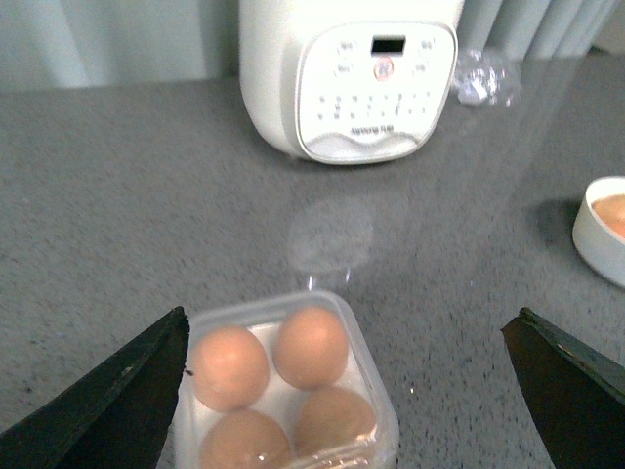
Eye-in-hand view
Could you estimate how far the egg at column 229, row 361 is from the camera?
0.188 meters
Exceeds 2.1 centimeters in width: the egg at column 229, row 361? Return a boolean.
True
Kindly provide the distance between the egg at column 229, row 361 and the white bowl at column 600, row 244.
0.317 meters
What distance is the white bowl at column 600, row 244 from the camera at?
0.323 meters
